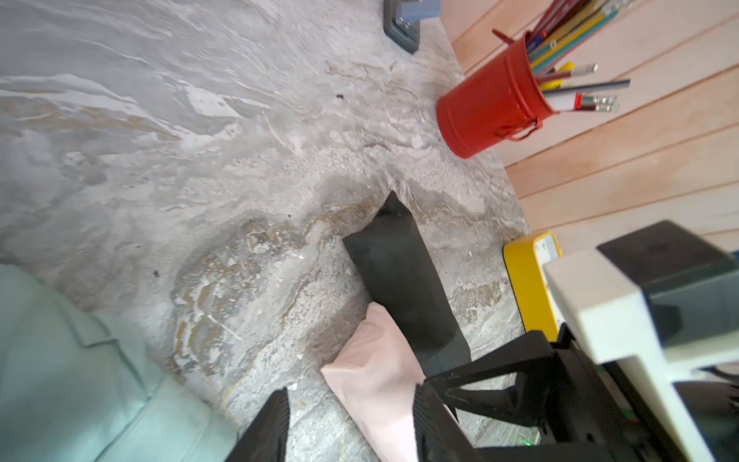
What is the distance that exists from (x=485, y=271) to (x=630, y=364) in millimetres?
282

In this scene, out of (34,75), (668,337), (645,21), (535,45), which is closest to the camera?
(668,337)

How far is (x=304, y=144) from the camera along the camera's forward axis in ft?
0.807

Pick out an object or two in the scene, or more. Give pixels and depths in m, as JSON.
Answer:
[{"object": "black sleeve", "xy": [399, 278], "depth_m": 0.232}]

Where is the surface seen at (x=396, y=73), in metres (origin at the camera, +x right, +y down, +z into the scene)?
(0.032, -0.183, 0.357)

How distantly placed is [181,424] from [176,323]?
56 mm

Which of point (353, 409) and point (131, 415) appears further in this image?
point (353, 409)

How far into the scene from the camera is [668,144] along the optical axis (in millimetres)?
443

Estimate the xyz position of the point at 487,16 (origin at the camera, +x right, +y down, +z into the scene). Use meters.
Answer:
(0.196, -0.339, 0.498)

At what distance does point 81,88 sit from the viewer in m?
0.155

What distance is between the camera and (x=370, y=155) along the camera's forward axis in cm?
29.6

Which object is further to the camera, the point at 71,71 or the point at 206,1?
the point at 206,1

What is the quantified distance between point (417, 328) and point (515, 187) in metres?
0.451

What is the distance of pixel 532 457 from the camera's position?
127 mm

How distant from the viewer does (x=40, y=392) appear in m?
0.096

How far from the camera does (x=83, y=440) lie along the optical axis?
99 millimetres

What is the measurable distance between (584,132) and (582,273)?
19.40 inches

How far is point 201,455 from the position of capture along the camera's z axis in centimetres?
12.4
